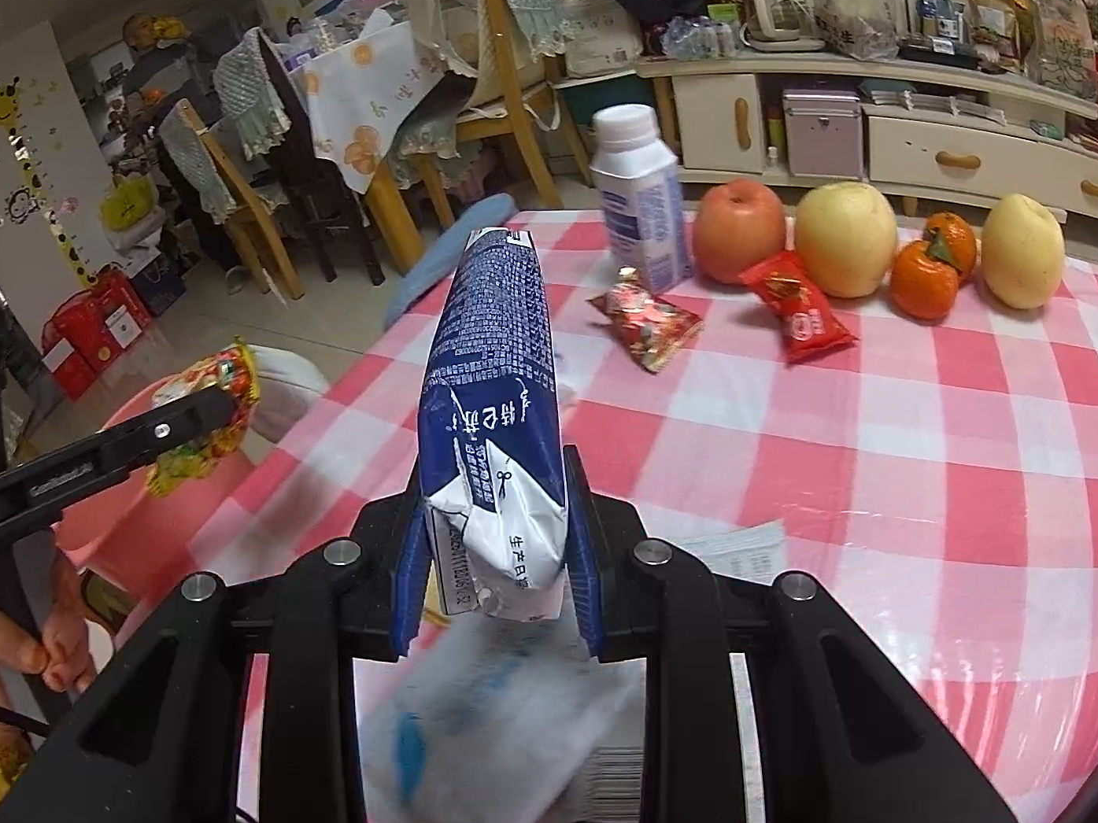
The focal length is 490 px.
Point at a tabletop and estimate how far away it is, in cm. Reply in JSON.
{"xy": [896, 448], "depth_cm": 18.5}
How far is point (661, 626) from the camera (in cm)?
6.2
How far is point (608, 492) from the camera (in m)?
0.23
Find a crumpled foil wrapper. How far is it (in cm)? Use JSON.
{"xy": [648, 322], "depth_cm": 29.7}
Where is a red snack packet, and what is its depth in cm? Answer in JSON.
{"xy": [801, 311], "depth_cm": 25.0}
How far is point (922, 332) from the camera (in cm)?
22.8
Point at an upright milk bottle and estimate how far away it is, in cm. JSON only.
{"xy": [640, 197], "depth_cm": 29.8}
